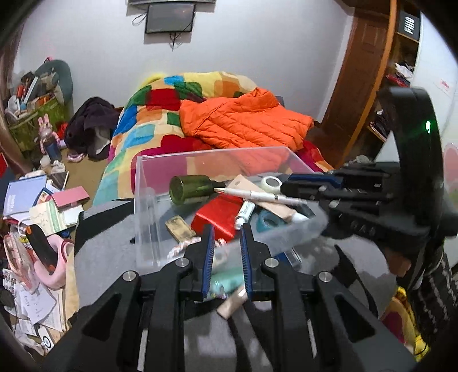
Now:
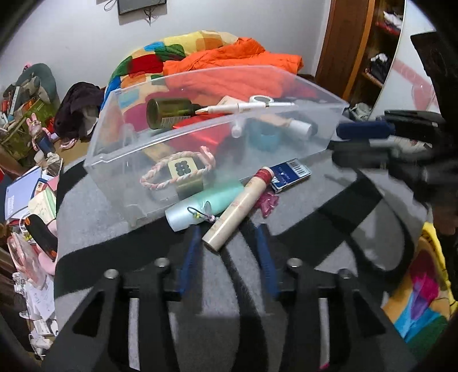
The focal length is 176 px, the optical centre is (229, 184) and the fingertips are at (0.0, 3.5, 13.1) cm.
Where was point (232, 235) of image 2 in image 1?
[238, 309]
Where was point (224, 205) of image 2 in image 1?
[233, 286]
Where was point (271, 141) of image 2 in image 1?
[274, 232]
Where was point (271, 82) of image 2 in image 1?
[281, 158]
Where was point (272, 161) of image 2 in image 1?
[273, 250]
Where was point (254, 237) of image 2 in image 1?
[252, 310]
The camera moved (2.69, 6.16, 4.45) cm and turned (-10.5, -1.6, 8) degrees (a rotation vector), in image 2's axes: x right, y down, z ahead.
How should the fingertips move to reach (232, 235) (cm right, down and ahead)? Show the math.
In image 1: (238, 309)
Lens distortion: too large to triangulate
Estimated depth: about 13.7 cm
Right of the camera = (x - centre x) * depth / focal length = (232 - 229) * 13.7 / 176 = 0.2 cm
Down from the camera = (y - centre y) * depth / focal length = (235 - 184) * 13.7 / 176 = 4.0 cm
Offset = (right, down, depth) - fingertips = (0.2, 4.0, 13.7) - (0.0, 3.5, 13.1) = (0.2, 0.5, 0.6) cm
Would closing now pinch that exact spot? yes
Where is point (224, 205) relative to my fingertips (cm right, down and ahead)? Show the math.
In image 1: (233, 286)
Lens distortion: too large to triangulate
Estimated depth: about 14.4 cm
Right of the camera = (x - centre x) * depth / focal length = (224 - 229) * 14.4 / 176 = -0.4 cm
Down from the camera = (y - centre y) * depth / focal length = (205 - 184) * 14.4 / 176 = 1.7 cm
Offset = (right, down, depth) - fingertips = (-0.4, 1.7, 14.4) - (0.0, 3.5, 13.1) = (-0.4, -1.8, 1.3) cm
Would closing now pinch that exact spot? no
